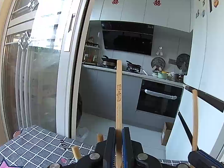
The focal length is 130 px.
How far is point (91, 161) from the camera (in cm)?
7.3
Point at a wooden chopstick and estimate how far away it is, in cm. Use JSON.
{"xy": [119, 97], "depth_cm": 13.6}
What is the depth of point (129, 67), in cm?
201.7
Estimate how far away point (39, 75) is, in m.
0.53
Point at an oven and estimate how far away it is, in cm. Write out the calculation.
Location: (160, 97)
Edge pixels: (156, 114), (162, 83)
Apparent size = sqrt((162 - 156)^2 + (114 - 83)^2) = 32 px
True size: about 45.2 cm
Distance = focal length * true size / apparent size = 130 * 45.2 / 32 = 183.6 cm
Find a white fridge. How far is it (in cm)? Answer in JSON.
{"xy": [216, 59], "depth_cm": 53.7}
